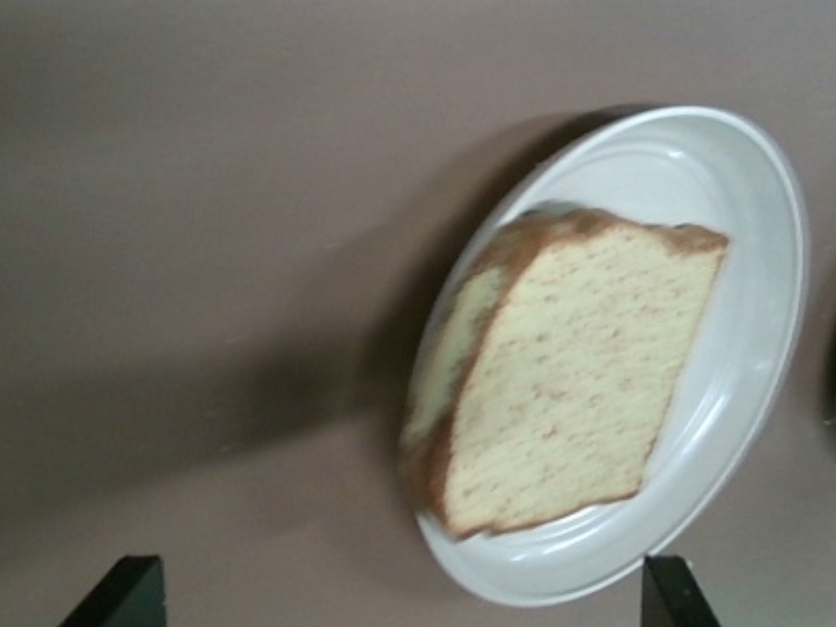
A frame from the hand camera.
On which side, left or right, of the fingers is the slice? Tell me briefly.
That's right.

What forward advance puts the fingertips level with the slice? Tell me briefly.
It's 9.9 cm.

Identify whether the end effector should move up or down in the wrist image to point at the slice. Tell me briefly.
That's a move up.

